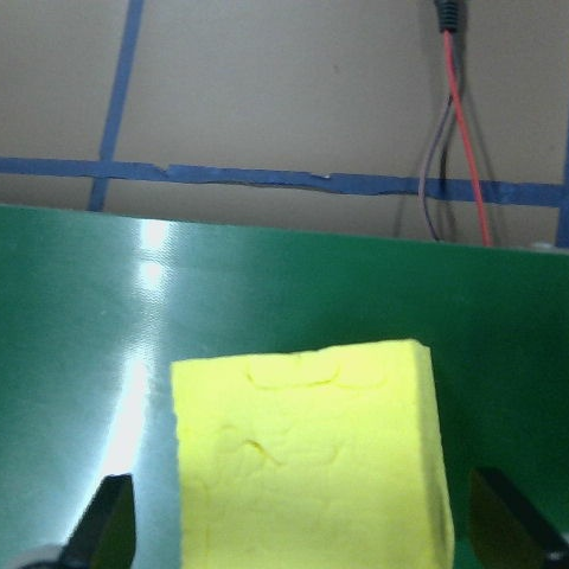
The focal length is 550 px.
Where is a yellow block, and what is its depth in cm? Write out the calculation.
Position in the image: (308, 456)
Edge pixels: (180, 467), (442, 453)
Size in pixels = sqrt((442 - 180)**2 + (467 - 453)**2) = 262 px
Physical size ~ 6.9 cm
Depth = focal length * physical size / size in pixels = 550 * 6.9 / 262 = 14.5 cm
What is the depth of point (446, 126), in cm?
25.1
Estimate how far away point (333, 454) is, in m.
0.137
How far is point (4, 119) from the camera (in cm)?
33.9
